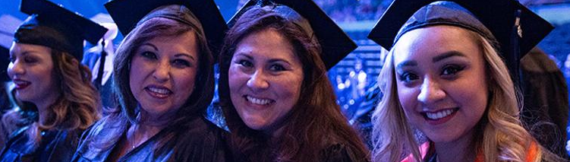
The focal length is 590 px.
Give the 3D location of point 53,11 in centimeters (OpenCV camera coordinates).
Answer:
(-115, -34, 288)

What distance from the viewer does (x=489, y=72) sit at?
4.97ft

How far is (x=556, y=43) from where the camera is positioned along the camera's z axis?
722 centimetres

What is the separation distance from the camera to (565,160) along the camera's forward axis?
4.97 feet

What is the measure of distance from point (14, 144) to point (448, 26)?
2.04 metres

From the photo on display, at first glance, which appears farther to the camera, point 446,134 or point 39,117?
point 39,117

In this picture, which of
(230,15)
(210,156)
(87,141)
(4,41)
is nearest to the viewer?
(210,156)

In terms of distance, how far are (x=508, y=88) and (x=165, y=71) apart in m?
1.09

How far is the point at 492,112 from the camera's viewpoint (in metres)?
1.49

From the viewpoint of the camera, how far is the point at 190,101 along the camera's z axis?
2118mm

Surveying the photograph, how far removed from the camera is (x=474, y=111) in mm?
1484

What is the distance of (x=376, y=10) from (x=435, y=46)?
9.07m

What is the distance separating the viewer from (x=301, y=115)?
206cm

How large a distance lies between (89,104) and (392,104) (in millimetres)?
1721

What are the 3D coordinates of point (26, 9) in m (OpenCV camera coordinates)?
(-1.30, -0.36, 2.90)

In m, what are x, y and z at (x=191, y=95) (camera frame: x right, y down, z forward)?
(-0.34, 0.05, 2.12)

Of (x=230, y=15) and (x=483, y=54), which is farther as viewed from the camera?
(x=230, y=15)

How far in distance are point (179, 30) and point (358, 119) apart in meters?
1.85

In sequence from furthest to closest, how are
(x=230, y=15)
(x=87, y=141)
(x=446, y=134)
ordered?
(x=230, y=15), (x=87, y=141), (x=446, y=134)

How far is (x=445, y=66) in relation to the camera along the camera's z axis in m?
1.48

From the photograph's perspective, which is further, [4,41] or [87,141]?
[4,41]

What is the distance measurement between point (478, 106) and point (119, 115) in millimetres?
1400

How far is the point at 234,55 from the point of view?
2037 millimetres
